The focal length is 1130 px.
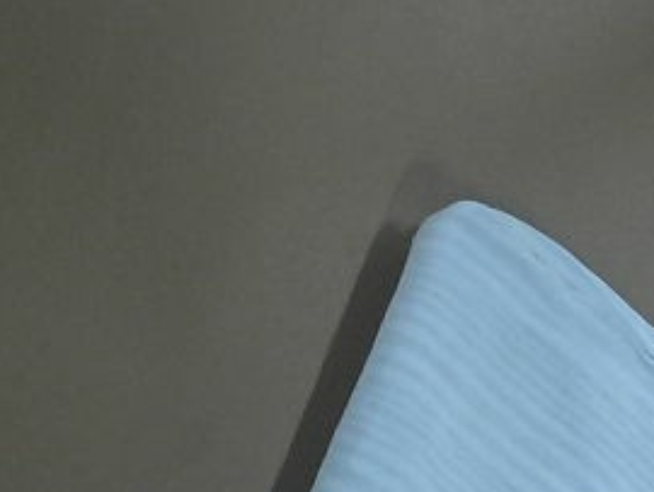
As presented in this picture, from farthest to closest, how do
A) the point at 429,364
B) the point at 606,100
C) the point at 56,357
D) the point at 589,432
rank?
the point at 606,100 → the point at 589,432 → the point at 429,364 → the point at 56,357

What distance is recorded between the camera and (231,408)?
262 millimetres

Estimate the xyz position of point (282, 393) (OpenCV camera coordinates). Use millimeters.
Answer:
(-11, 35, 268)

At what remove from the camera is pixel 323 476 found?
0.267 m

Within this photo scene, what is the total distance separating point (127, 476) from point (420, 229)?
9.6 centimetres

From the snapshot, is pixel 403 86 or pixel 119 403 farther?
pixel 403 86

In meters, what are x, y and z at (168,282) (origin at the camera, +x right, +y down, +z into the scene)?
(-0.036, 0.008, 0.260)

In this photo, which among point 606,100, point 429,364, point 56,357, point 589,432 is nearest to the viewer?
point 56,357

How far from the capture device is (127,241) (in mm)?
257

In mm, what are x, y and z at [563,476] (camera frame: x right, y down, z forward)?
(64, 62, 300)

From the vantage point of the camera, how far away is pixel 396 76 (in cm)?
29.8

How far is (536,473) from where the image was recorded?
297mm

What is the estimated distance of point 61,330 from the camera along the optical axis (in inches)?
9.73

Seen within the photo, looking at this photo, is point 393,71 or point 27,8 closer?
point 27,8

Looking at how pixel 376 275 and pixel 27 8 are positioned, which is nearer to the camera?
pixel 27 8

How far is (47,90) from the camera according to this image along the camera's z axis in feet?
0.836

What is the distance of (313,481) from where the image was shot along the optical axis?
0.269 meters

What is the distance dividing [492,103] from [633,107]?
0.168 ft

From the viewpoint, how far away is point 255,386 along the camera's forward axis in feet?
0.870

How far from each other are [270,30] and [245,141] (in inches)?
1.19

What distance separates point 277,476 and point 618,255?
124mm

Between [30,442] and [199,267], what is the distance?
0.054 meters

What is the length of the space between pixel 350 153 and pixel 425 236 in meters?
0.028
